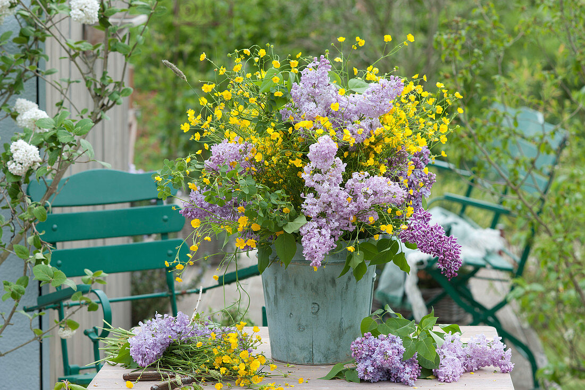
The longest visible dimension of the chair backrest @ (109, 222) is 0.46 m.
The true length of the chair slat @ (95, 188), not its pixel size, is 0.44 m.
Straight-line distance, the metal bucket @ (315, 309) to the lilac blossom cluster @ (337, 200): 0.29 m.
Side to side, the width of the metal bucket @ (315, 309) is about 0.25 m.
